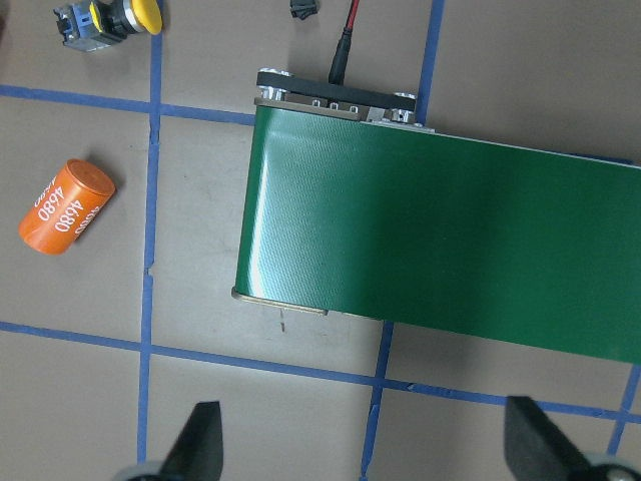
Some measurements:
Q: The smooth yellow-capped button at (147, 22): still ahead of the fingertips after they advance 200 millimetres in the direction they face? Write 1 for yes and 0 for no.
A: 1
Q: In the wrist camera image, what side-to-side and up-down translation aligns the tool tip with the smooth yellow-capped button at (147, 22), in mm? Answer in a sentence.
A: It needs 159 millimetres to the left and 213 millimetres up.
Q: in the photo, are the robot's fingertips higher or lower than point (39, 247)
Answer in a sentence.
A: In the photo, the robot's fingertips appear lower than point (39, 247).
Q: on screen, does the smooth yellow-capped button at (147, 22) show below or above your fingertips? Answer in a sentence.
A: The smooth yellow-capped button at (147, 22) appears above the fingertips in the photo.
